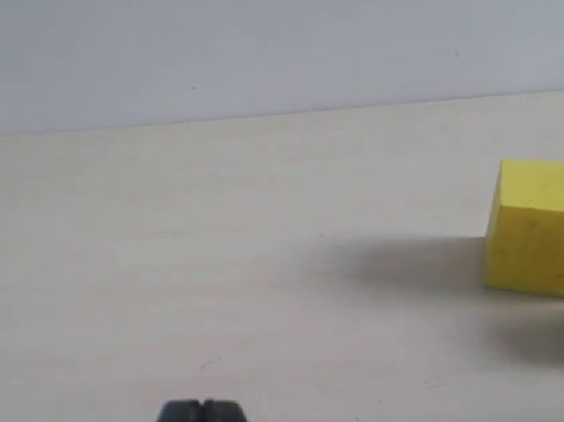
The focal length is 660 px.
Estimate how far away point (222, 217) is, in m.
0.508
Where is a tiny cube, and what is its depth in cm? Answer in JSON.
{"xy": [555, 210], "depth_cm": 36.8}
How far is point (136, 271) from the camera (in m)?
0.458
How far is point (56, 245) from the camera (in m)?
0.495
